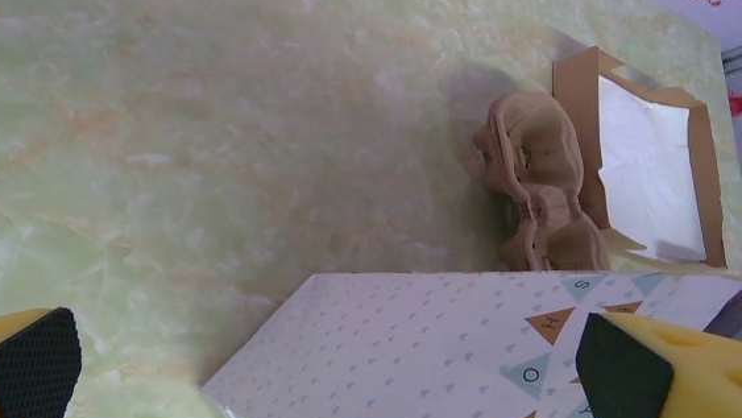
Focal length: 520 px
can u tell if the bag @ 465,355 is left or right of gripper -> Right
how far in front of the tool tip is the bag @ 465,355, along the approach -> About 6.6 cm
